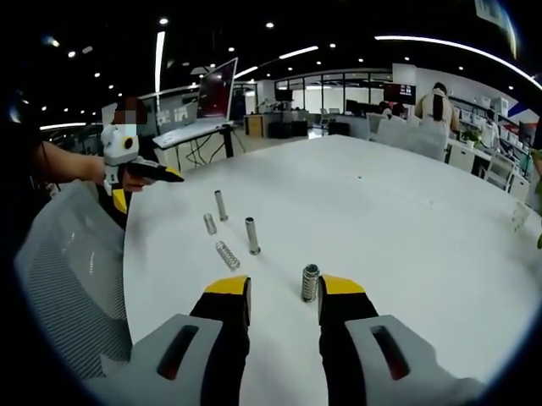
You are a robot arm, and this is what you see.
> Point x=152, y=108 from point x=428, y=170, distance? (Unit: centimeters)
635.2 centimeters
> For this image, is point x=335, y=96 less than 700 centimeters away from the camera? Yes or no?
yes
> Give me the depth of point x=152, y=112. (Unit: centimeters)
408.4 centimeters
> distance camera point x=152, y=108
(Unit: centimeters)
404.8 centimeters
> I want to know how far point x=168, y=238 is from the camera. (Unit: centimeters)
28.7 centimeters
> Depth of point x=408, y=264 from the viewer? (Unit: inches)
7.8 inches
